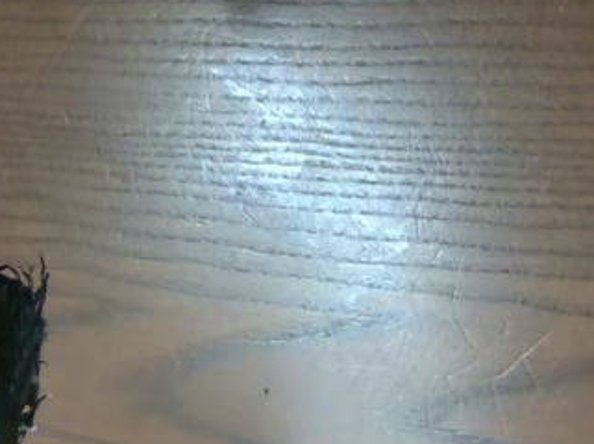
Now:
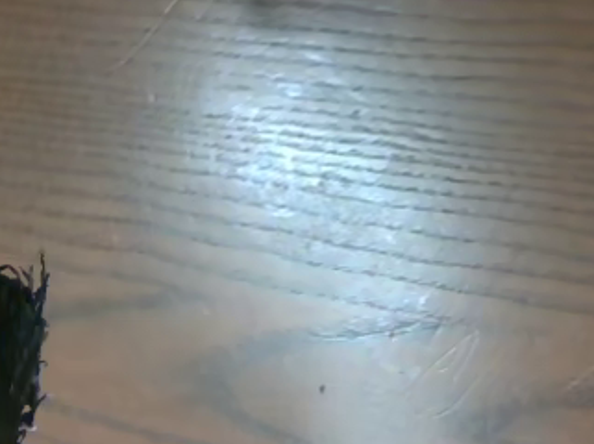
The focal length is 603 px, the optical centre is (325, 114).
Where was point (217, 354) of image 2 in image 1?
[161, 363]
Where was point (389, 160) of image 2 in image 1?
[302, 167]
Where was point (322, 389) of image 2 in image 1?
[266, 391]
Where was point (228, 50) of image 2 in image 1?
[135, 71]
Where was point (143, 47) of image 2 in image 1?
[52, 72]
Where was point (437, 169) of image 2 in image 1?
[350, 173]
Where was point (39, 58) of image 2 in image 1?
out of view
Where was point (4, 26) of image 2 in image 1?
out of view
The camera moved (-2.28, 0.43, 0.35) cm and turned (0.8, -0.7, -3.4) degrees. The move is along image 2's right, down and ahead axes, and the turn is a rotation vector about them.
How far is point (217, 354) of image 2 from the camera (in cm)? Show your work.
Same point in image 1: (161, 363)
Lens distortion: small
Corrected for the turn = (161, 363) rotated by (-0.8, 0.7, 3.4) degrees = (153, 362)
Shift in x = 153 - 217 = -64 px
Pixels from centre = 153 - 325 = -172 px
Depth = (focal length · move right - pixels from centre · move ahead) / shift = (603 · (-2.28) - (-172) · 0.35) / (-64) = (-1374.84 - (-60.2)) / (-64) = -1314.64 / (-64) = 20.5 cm
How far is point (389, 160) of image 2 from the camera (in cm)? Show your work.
Same point in image 1: (302, 167)
Lens distortion: small
Corrected for the turn = (302, 167) rotated by (-0.8, 0.7, 3.4) degrees = (306, 174)
Shift in x = 306 - 389 = -83 px
Pixels from centre = 306 - 325 = -19 px
Depth = (focal length · move right - pixels from centre · move ahead) / shift = (603 · (-2.28) - (-19) · 0.35) / (-83) = (-1374.84 - (-6.65)) / (-83) = -1368.19 / (-83) = 16.5 cm
